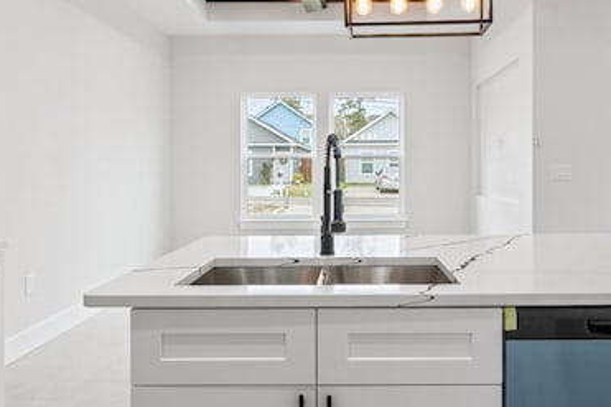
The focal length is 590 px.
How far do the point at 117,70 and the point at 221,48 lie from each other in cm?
168

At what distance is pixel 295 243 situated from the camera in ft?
7.86

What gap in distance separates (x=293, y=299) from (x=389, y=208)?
5491 millimetres

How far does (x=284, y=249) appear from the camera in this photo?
2.21 metres

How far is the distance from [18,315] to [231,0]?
12.1ft

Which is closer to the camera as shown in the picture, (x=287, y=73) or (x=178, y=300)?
(x=178, y=300)

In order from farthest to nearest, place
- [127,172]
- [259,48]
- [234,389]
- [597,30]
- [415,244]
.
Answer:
[259,48], [127,172], [597,30], [415,244], [234,389]

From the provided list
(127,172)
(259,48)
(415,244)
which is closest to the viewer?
(415,244)

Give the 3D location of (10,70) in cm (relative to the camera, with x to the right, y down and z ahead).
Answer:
(-181, -83, 379)

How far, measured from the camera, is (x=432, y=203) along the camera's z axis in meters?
6.68

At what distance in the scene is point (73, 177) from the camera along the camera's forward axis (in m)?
4.61

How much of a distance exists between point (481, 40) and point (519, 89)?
1.42m

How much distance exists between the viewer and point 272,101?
685cm

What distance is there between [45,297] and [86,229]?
75cm

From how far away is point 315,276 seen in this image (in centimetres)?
203

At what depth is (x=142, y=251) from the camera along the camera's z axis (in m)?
6.06

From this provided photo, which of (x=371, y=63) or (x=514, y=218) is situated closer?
(x=514, y=218)

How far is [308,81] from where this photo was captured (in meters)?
6.72

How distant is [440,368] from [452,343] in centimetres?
6

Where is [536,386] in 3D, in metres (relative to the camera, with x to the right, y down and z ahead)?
(0.56, 0.44, 1.38)

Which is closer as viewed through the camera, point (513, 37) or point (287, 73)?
point (513, 37)

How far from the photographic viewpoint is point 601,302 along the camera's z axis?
1.36m

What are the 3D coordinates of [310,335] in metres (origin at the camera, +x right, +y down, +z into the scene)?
(0.02, 0.32, 1.43)
